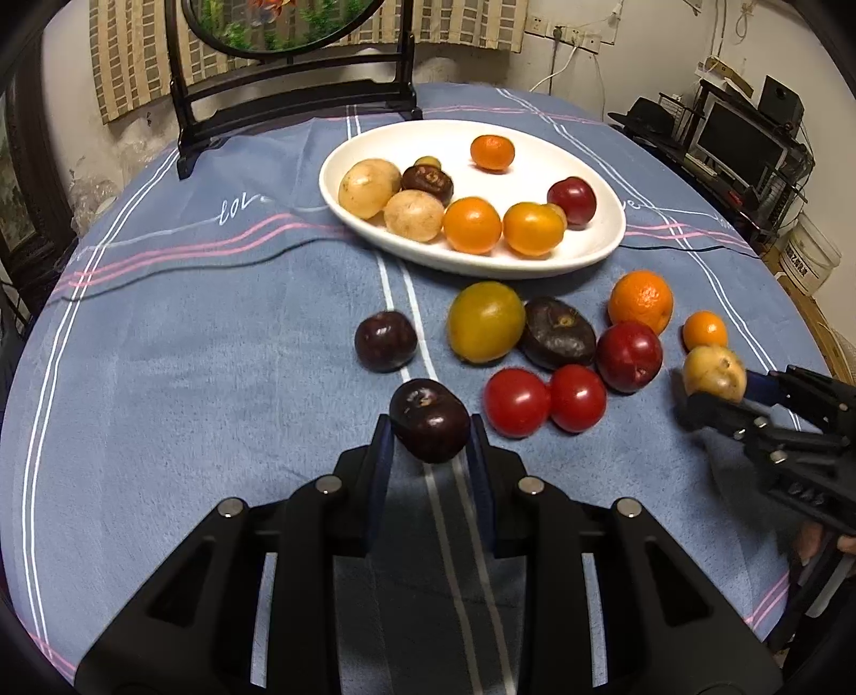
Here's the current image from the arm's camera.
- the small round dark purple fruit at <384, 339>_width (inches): 1.2
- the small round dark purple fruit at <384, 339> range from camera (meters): 0.154
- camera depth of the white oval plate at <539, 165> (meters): 0.299
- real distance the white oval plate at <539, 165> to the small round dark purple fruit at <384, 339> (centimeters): 27.2
